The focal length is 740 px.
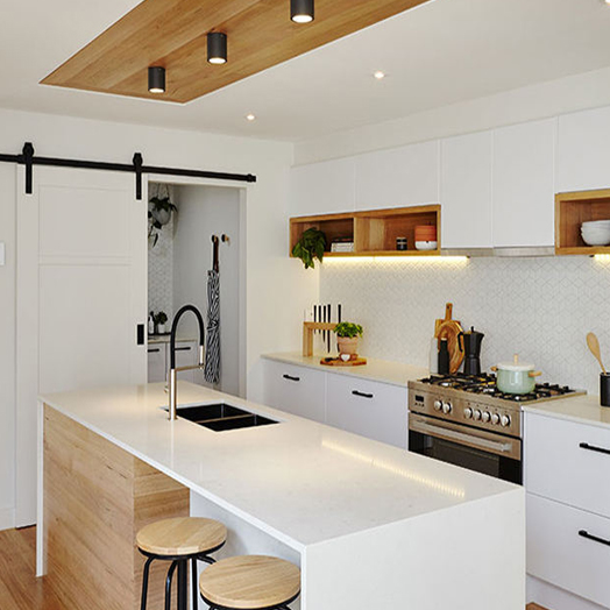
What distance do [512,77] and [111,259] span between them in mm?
2723

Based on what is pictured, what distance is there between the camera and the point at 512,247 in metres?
3.87

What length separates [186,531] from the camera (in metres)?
2.52

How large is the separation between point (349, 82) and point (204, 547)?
240cm

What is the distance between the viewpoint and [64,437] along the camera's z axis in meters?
3.44

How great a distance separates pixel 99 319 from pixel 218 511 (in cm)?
234

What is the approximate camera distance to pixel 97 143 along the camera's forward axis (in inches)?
186

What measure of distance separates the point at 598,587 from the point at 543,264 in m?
1.66

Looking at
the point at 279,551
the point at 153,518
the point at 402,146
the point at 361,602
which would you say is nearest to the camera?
the point at 361,602

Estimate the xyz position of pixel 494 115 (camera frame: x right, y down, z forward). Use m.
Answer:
(1.04, -1.04, 4.03)

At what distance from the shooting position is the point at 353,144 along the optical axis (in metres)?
5.04

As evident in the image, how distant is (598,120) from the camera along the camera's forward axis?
3.43 meters

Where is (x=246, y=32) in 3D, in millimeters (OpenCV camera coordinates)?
(-237, -1103, 2927)

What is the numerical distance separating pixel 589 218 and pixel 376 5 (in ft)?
5.85

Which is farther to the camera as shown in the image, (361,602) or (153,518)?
(153,518)

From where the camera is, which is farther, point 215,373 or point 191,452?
point 215,373

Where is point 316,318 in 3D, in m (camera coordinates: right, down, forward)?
(0.08, 0.10, 5.67)

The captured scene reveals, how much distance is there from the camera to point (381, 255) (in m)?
4.83

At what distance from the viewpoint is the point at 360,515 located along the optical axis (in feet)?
6.33

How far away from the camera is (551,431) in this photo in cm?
342

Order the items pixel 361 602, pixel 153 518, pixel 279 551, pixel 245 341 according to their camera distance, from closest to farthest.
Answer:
pixel 361 602
pixel 279 551
pixel 153 518
pixel 245 341

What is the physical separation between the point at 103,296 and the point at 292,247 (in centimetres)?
153
